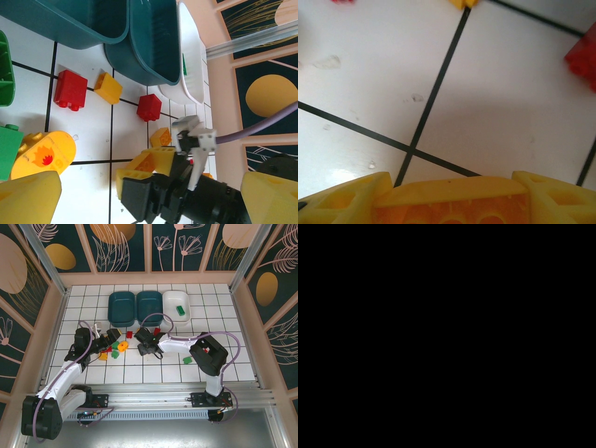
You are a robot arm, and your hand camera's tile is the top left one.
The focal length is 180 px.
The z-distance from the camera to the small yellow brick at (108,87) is 10.6 in.
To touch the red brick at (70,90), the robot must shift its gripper 3.7 in left, 0.0 in up and 5.3 in forward.
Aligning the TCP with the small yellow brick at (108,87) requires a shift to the left.
